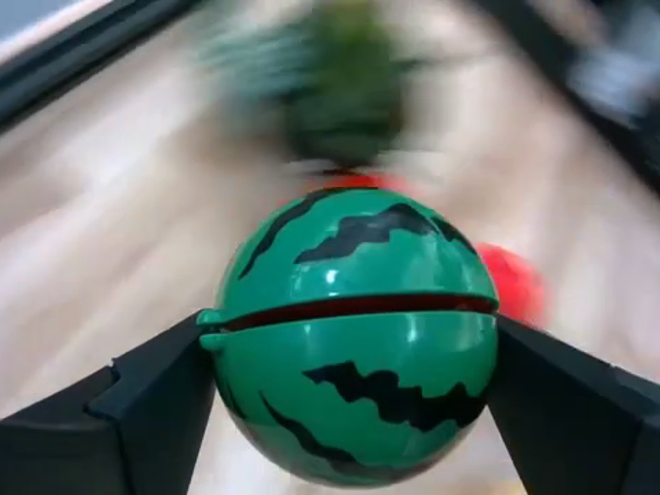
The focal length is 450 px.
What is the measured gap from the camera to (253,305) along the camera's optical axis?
81 mm

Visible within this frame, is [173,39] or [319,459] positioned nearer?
[319,459]

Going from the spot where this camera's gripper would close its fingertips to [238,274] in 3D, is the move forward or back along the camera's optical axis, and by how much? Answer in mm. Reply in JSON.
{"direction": "back", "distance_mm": 21}

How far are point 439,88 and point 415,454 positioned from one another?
0.38m

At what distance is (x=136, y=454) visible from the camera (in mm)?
64

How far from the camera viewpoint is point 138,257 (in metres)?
0.23

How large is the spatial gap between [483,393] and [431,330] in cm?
2.2

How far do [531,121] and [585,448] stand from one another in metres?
0.43

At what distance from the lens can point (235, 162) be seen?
0.924ft

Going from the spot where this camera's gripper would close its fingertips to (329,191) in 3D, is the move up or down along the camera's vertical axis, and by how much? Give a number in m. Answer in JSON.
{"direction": "up", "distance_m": 0.032}

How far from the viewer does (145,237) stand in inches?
9.45

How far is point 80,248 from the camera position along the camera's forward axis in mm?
223

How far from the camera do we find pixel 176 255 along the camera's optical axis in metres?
0.24

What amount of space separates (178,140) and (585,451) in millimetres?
258

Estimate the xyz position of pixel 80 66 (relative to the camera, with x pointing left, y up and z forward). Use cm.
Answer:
(14.5, 10.5, 25.0)

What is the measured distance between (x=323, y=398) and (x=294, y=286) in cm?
2.0

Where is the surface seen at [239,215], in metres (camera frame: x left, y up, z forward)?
(0.055, 0.020, 0.271)

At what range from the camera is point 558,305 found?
1.213ft

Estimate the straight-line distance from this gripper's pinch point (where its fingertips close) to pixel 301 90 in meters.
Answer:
0.14

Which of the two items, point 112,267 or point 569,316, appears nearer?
point 112,267

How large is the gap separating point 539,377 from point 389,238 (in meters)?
0.04

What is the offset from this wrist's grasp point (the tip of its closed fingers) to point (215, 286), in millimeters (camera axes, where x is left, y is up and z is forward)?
(69, -2, 138)

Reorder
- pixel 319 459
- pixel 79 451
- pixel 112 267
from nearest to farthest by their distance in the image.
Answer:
pixel 79 451 → pixel 319 459 → pixel 112 267

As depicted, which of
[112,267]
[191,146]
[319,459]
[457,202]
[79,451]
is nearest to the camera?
[79,451]

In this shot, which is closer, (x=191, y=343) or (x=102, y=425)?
(x=102, y=425)

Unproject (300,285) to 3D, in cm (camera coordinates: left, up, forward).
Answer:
(0.5, -0.7, 7.9)

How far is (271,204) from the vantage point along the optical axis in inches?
11.15
